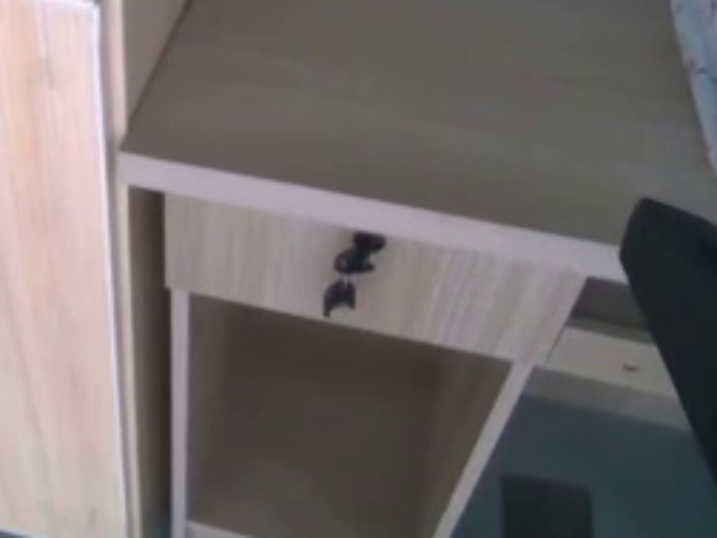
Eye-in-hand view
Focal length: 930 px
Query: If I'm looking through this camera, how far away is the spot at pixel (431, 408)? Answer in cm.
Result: 114.4 cm.
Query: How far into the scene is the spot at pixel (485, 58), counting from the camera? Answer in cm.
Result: 70.0 cm.
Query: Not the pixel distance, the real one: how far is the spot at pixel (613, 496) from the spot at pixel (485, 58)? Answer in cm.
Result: 70.8 cm.
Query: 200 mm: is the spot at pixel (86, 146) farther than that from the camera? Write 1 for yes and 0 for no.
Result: 1
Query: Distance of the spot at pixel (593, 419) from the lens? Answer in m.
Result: 1.286 m.
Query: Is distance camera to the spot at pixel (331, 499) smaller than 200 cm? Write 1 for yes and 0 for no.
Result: 1
